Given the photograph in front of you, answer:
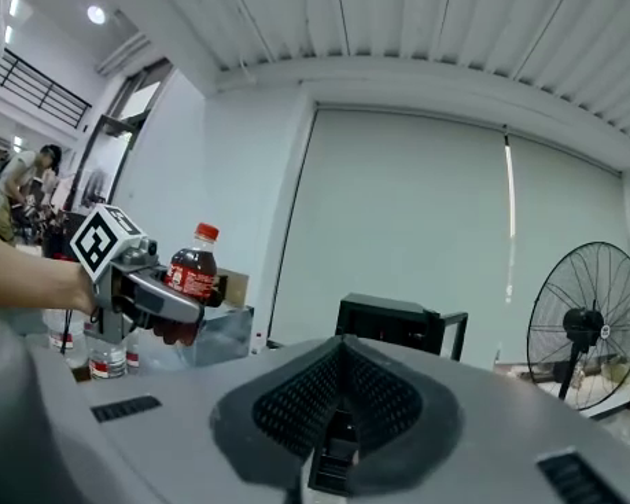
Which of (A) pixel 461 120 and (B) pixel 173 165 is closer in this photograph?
(A) pixel 461 120

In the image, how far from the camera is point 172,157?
67.80 inches

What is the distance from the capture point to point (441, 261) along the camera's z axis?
3.953 feet

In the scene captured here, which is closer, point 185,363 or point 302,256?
point 185,363

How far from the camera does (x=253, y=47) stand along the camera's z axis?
4.169ft

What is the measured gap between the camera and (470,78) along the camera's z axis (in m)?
0.937

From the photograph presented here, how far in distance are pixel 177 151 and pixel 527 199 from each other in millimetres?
3040

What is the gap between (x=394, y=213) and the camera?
1306mm

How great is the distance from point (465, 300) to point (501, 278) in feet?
1.023

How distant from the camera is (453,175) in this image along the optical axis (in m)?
1.204

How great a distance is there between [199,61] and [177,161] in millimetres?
934

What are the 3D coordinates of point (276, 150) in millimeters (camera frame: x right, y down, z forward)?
(-292, -719, 1387)

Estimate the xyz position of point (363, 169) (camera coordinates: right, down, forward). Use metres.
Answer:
(0.337, -0.593, 1.385)

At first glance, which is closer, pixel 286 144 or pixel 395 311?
pixel 395 311

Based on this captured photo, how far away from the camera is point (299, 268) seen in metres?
1.461

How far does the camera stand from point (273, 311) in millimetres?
1491

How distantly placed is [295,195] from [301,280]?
62.0 cm

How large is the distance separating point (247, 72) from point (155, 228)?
1602mm

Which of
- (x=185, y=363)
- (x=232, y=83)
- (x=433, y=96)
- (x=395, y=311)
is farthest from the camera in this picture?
(x=232, y=83)

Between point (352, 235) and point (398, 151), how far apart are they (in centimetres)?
71.7

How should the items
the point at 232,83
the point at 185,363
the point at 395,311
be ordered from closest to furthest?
the point at 395,311 → the point at 185,363 → the point at 232,83

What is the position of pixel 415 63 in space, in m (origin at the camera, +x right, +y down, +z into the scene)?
(0.695, -1.388, 1.052)

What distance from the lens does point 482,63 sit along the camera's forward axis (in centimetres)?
84.7
